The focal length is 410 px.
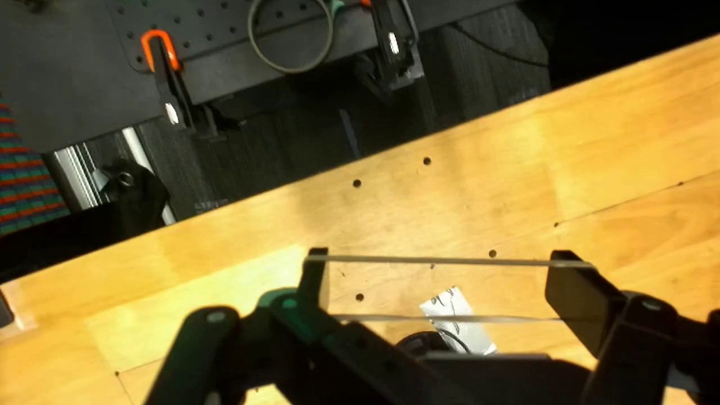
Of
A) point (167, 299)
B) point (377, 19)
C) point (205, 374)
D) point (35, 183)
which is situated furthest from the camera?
point (35, 183)

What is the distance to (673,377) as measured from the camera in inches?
4.36

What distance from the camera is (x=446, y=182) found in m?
0.459

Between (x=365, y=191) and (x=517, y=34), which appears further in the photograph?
(x=517, y=34)

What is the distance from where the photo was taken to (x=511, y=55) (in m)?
1.322

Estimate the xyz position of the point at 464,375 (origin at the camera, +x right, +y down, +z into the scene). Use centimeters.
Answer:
(2.2, 3.7, 9.0)

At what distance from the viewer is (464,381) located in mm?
88

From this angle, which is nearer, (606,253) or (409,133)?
(606,253)

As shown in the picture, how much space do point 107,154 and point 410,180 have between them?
1.266 m

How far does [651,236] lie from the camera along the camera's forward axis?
47.2 centimetres

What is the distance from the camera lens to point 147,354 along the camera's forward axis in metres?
0.484

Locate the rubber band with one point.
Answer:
[427,259]

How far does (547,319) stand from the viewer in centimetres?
48.3

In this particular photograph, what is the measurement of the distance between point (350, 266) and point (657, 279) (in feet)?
1.174

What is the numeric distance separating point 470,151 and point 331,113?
94.6 centimetres

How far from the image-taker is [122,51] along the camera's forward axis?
0.438m

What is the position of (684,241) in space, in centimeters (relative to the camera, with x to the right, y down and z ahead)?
(36.9, 4.2, 47.3)

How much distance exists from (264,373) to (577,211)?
17.57 inches
